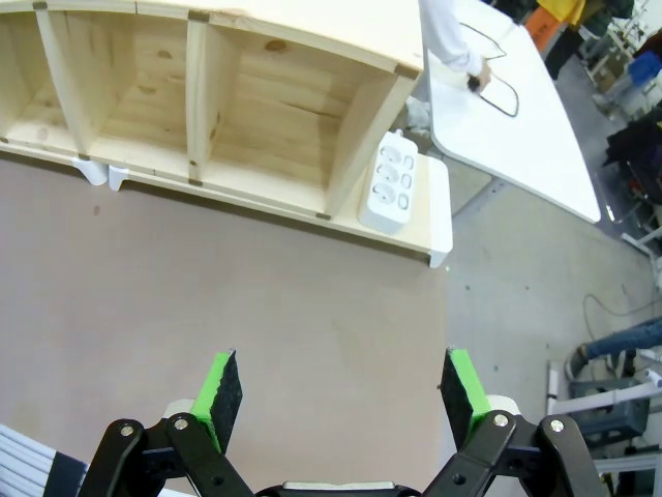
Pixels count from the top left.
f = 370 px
> Would the side table at pixel (538,136) be farther from the viewpoint than the point at (473,251)? Write 1 for yes and 0 for no.
0
> Kindly provide the distance between the point at (498,173) and the point at (222,468). Measure in cm.
90.6
> what's the gap in depth from the point at (222,468) to the point at (249,369)
Measure in cm.
40.3
> Tell me the distance from the viewpoint to the point at (308,164). Measure in cm.
55.5
